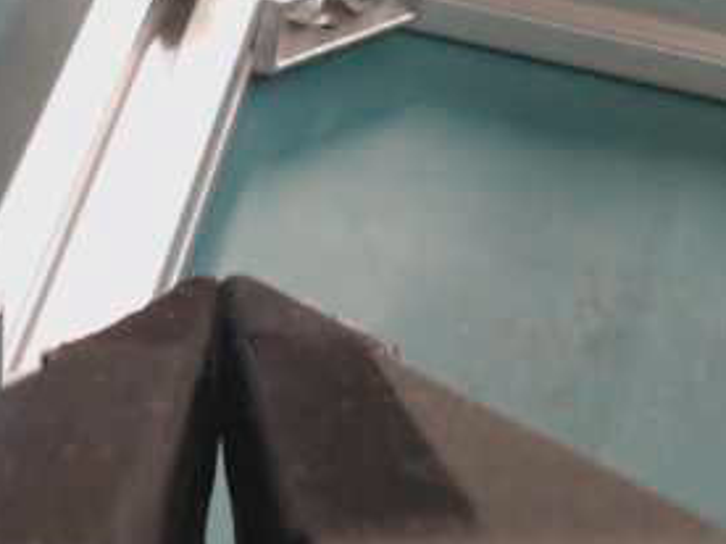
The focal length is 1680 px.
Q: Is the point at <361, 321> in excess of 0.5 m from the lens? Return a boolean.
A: false
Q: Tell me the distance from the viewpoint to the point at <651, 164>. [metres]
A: 0.363 m
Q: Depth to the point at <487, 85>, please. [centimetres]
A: 37.2 cm
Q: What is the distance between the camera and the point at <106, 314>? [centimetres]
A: 27.6 cm
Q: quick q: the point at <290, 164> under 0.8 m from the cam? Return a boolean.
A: true
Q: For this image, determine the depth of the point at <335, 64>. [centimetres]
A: 36.9 cm
